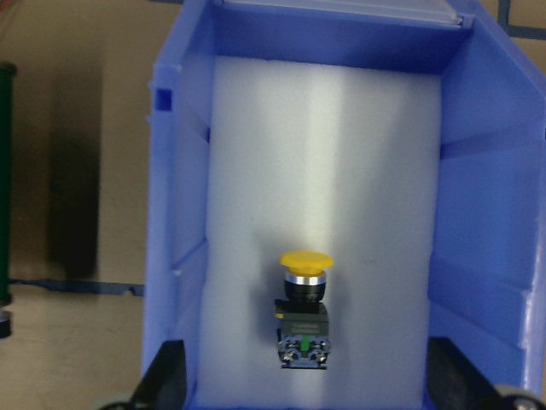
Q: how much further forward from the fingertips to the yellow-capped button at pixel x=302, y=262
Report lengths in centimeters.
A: 12.4 cm
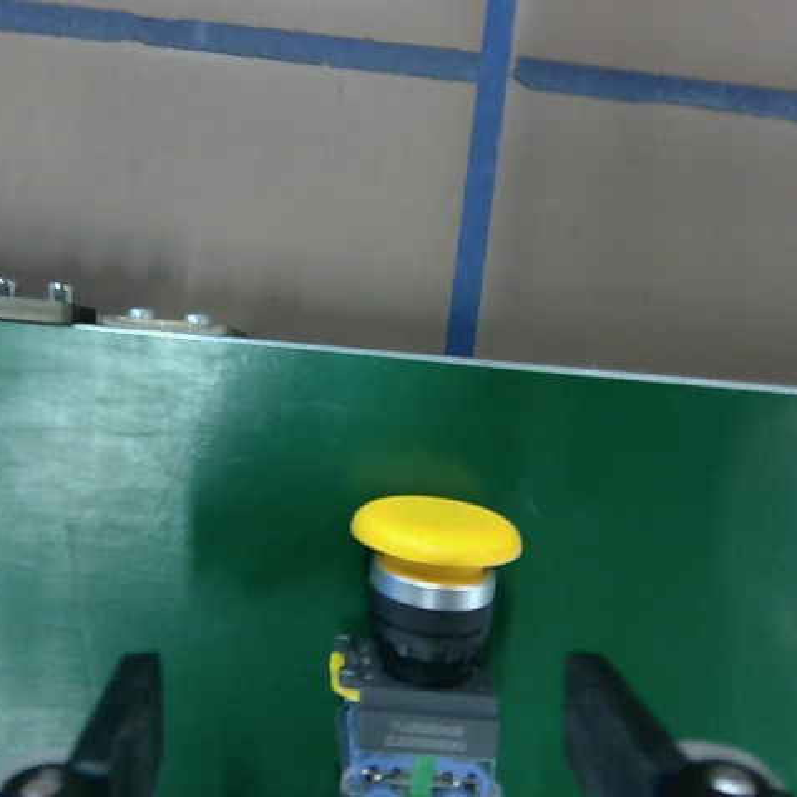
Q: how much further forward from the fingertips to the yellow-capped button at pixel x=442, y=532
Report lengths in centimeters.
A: 3.2 cm
